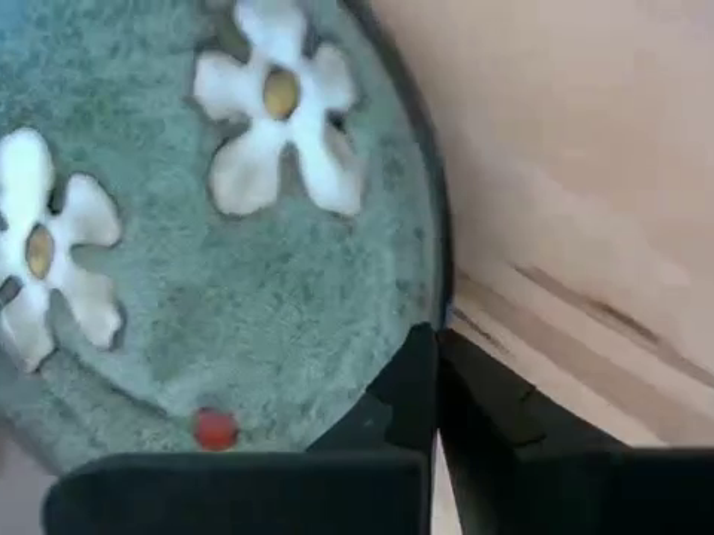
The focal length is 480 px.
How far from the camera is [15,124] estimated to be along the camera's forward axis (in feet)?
0.640

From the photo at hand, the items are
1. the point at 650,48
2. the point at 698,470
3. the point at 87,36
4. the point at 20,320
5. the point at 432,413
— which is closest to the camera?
the point at 698,470

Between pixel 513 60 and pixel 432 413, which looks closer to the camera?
pixel 432 413

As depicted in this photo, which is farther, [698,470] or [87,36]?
[87,36]

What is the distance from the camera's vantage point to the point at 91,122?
0.184 m

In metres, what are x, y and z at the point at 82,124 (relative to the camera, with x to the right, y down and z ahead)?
(-0.101, -0.053, 0.185)

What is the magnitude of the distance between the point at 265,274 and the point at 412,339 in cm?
8.7

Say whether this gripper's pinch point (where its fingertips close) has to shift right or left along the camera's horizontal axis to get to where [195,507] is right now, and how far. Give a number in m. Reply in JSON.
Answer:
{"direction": "left", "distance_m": 0.031}

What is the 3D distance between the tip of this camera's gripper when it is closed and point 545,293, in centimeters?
5.5

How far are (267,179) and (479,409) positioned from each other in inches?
4.65

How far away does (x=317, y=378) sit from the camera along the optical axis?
0.171 m

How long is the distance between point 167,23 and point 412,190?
0.100 m

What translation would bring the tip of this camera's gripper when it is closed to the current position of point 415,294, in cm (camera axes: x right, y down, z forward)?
(0.0, -1.0, 4.6)

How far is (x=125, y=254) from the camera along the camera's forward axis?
0.626ft

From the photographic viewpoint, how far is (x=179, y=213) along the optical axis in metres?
0.179

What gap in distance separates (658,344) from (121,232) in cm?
18.9

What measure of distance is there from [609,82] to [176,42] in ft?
0.449

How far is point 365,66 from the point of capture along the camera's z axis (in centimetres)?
14.6

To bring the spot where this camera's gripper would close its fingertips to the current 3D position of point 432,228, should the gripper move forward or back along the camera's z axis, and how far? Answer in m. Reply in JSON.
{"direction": "forward", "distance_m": 0.042}

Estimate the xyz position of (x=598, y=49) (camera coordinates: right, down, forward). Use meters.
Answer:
(0.066, -0.059, 0.126)

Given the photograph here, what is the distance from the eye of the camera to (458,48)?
0.456 ft

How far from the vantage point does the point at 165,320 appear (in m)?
0.189

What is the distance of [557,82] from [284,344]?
121mm

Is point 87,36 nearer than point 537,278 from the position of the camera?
No

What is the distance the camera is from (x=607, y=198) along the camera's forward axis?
0.437ft

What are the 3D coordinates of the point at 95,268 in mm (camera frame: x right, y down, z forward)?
(-102, 0, 197)

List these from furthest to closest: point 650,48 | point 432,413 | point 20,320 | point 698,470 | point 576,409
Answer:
point 20,320
point 576,409
point 650,48
point 432,413
point 698,470
